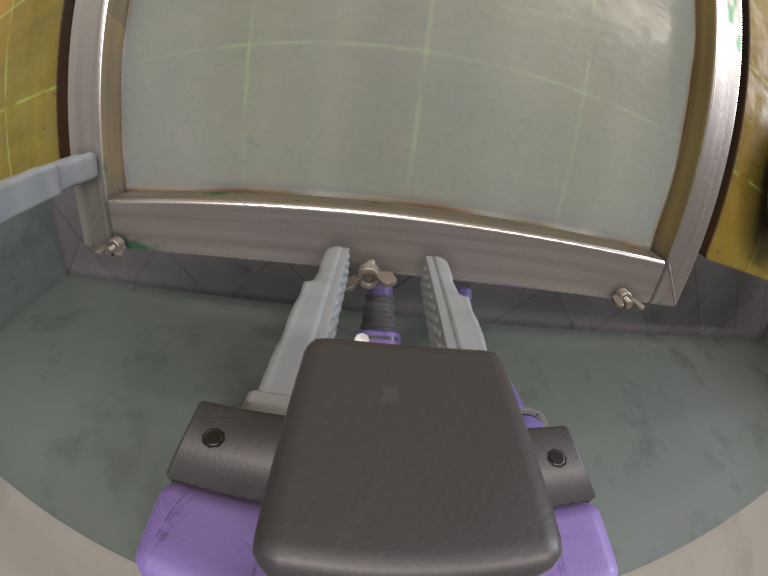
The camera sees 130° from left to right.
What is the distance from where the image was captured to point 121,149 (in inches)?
6.60

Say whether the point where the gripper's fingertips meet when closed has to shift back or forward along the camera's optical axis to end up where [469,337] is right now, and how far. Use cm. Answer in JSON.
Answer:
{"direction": "back", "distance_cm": 6.1}

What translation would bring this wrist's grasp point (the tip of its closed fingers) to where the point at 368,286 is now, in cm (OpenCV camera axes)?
(-0.9, 1.0, 0.4)

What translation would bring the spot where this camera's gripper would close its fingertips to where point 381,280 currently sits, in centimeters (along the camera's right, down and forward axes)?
(-0.2, 0.7, -0.4)

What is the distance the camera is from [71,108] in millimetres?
130

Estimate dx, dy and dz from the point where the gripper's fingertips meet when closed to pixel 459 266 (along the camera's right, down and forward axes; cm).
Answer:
(4.2, -0.1, 1.8)

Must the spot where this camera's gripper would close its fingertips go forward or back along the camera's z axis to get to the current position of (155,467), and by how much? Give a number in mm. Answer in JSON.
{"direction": "forward", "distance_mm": 471}

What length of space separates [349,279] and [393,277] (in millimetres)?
23

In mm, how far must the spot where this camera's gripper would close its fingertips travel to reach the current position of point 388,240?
19

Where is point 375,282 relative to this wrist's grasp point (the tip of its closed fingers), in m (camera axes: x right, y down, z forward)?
(-0.005, 0.008, 0.003)

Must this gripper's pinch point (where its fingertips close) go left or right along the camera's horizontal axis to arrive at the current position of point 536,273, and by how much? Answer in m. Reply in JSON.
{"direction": "right", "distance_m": 0.090}

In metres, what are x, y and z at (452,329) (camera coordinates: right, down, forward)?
(0.023, 0.014, 0.111)

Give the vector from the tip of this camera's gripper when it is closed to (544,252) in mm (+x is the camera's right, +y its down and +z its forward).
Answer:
(93, -10, 13)

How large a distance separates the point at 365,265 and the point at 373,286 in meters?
0.01

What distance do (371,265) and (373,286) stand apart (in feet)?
0.04

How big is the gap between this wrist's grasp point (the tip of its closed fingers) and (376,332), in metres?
0.57

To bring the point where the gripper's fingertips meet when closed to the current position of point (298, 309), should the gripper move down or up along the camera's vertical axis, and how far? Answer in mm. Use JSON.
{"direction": "down", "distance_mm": 18}

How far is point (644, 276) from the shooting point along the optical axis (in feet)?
0.61

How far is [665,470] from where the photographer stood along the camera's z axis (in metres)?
0.72

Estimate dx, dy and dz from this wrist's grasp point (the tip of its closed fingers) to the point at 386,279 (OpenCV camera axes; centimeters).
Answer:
(0.0, 0.6, -0.4)
